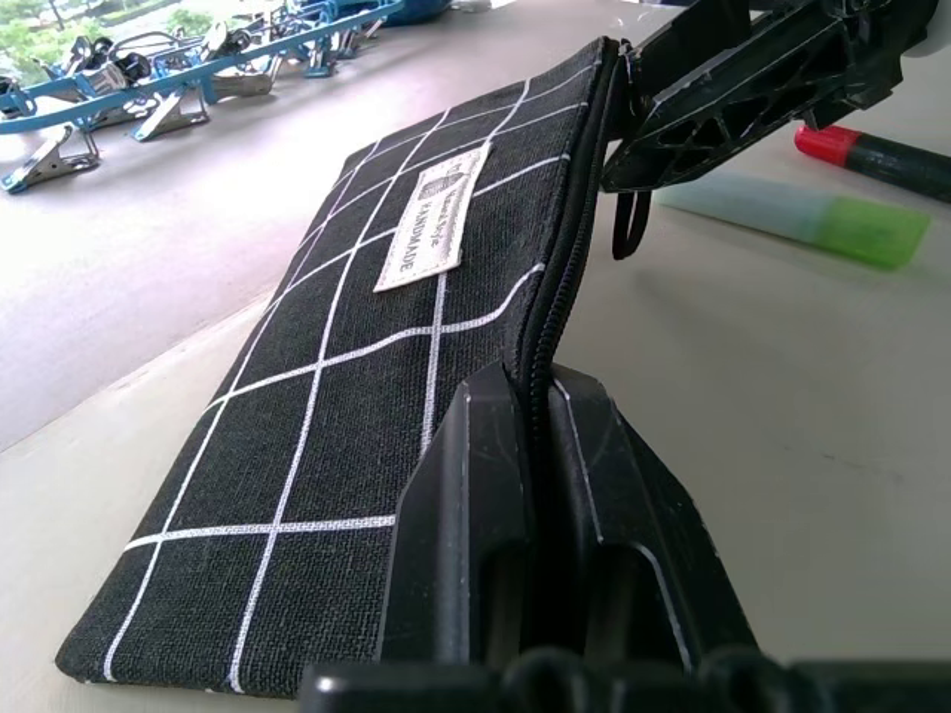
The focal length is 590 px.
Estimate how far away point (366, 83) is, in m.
0.45
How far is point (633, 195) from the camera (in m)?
0.20
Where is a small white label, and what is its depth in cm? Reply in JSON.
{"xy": [427, 241], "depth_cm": 15.0}
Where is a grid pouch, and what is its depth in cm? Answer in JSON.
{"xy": [248, 575], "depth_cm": 11.6}
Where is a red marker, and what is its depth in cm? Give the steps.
Pixel: (907, 167)
Edge pixels: (870, 175), (883, 139)
Apparent span = √((883 - 870)² + (175 - 139)²) = 38 px
Physical span ≈ 1.6 cm
Distance = focal length · physical span / apparent span = 590 · 1.6 / 38 = 24.8 cm
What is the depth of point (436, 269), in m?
0.14
